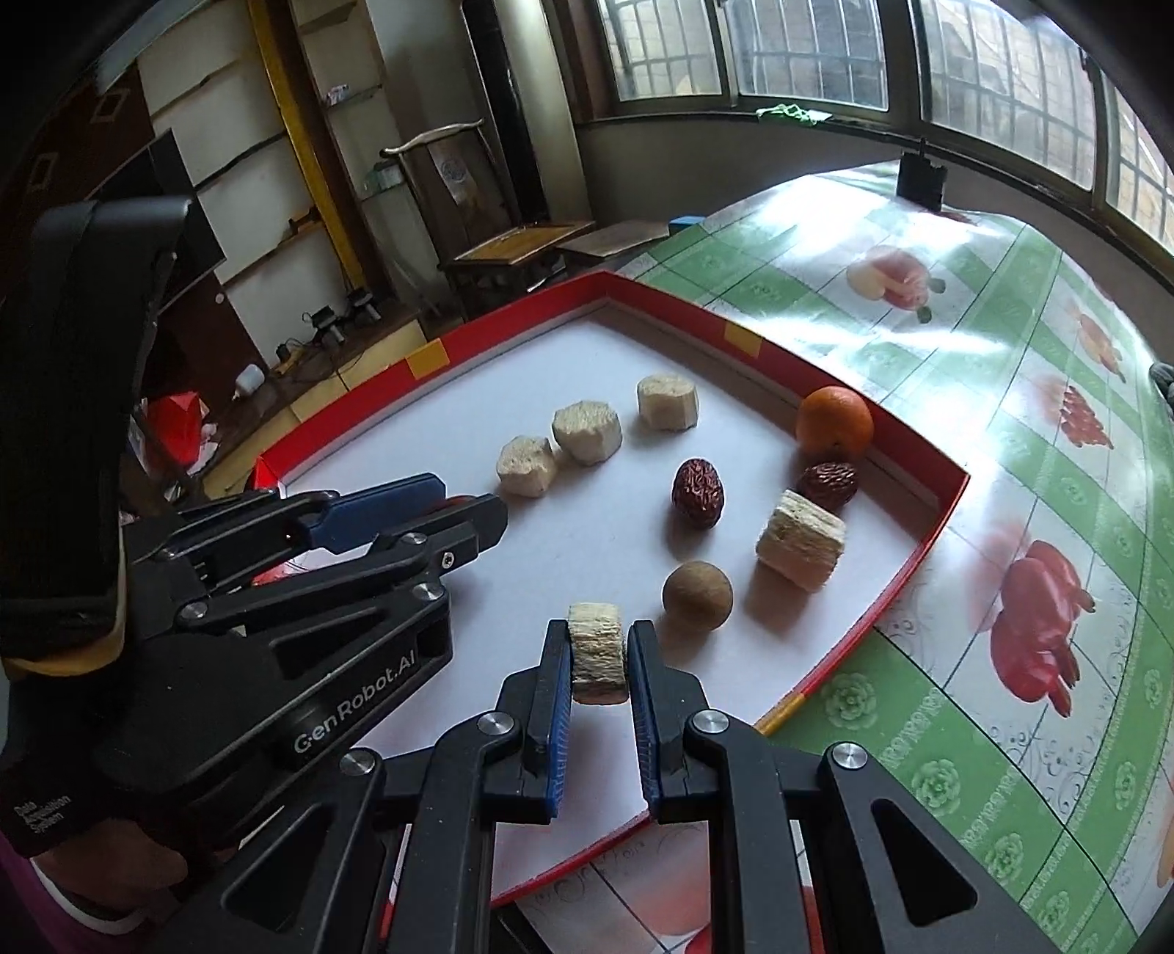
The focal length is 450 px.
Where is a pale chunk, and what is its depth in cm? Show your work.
Location: (597, 654)
Edges: (593, 602), (602, 705)
Size in pixels = √((602 - 593)² + (705 - 602)²) = 103 px
True size ≈ 2.7 cm
Depth = focal length · true size / size in pixels = 450 · 2.7 / 103 = 11.8 cm
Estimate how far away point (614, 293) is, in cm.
28.2
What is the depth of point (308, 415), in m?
1.375
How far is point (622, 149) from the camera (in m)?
1.362
